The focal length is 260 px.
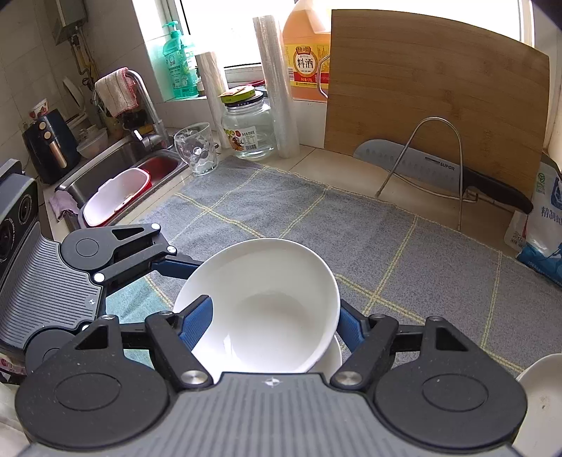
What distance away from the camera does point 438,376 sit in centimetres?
4.9

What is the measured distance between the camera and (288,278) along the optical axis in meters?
0.163

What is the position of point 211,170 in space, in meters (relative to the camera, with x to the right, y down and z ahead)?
(-0.132, -0.153, 0.544)

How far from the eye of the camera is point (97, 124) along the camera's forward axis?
1096mm

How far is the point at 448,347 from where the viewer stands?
68 mm

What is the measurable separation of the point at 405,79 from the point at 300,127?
10.86 inches

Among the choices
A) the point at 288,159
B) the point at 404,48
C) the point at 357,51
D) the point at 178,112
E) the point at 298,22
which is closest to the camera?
the point at 404,48

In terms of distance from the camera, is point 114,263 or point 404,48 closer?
point 114,263

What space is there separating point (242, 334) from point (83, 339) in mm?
108

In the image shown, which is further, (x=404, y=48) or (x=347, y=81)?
(x=347, y=81)

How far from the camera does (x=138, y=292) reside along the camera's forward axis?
0.340 metres

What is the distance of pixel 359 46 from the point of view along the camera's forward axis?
11.92 inches

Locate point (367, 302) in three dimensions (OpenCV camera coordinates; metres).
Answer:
(0.109, 0.069, 0.280)

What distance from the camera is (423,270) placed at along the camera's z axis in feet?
0.954

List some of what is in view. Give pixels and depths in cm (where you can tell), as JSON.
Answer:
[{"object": "grey checked cloth", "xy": [351, 229], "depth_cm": 35.9}, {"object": "sink", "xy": [130, 153], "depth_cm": 96.0}, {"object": "glass", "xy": [197, 148]}, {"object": "white bowl", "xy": [266, 309], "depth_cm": 16.4}]

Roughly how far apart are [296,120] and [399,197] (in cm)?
27.9

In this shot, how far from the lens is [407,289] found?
0.278m

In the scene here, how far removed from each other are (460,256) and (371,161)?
0.200 meters
